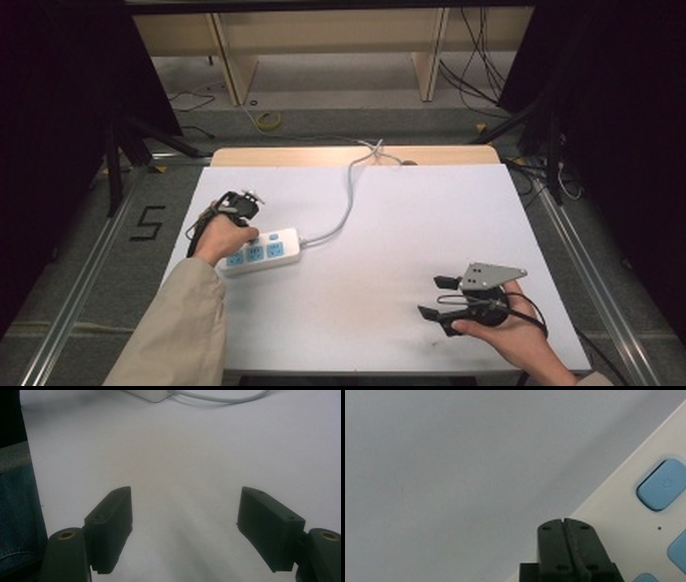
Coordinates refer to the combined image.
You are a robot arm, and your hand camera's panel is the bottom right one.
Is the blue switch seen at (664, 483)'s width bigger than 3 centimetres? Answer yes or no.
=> No
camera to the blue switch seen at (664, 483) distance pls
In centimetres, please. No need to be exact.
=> 11 centimetres
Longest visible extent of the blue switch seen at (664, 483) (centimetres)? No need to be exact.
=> 2 centimetres
